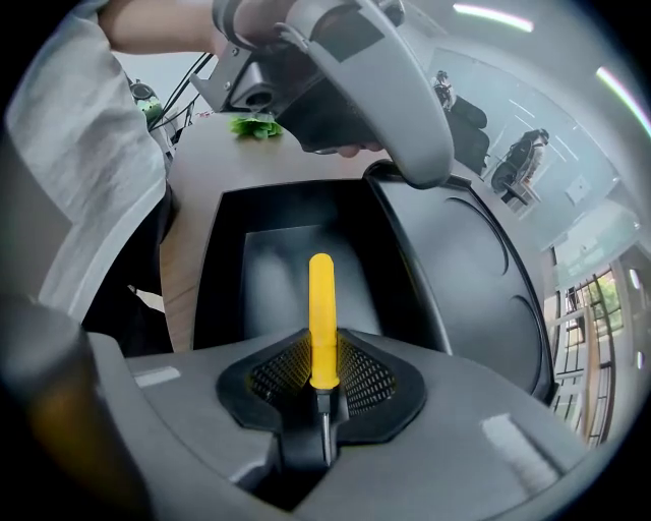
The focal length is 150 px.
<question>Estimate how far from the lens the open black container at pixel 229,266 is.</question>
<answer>113 millimeters</answer>
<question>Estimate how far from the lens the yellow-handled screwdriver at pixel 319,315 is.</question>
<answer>115 millimeters</answer>
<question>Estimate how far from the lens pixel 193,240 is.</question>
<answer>145 millimeters</answer>
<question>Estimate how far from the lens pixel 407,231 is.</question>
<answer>90 millimeters</answer>
